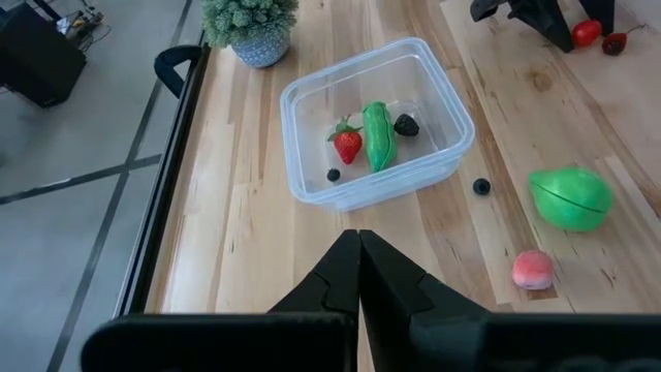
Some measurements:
Determine whether the gripper lies to the right or left of the dark berry at 407,128 in image coordinates. Answer: left
Is it true that the strawberry at 347,140 is more than 3.2 centimetres off the gripper's pointing axis? (Y/N) Answer: N
